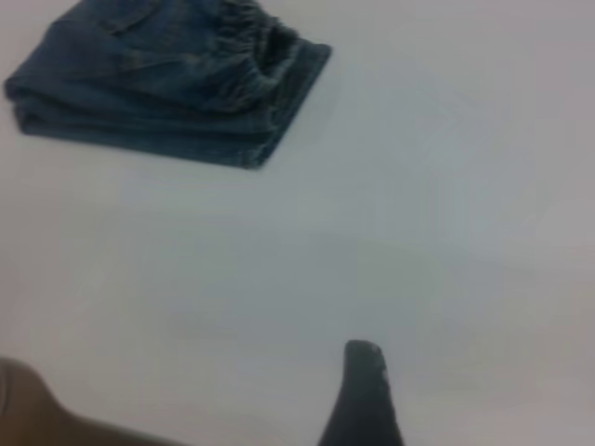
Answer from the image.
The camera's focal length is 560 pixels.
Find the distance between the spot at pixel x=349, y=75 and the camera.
586 millimetres

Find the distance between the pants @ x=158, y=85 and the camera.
505 millimetres

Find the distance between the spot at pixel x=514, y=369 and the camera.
405 millimetres

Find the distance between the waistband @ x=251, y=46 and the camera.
531 millimetres

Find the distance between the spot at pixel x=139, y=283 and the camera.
452 millimetres

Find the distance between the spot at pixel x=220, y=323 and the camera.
430 millimetres

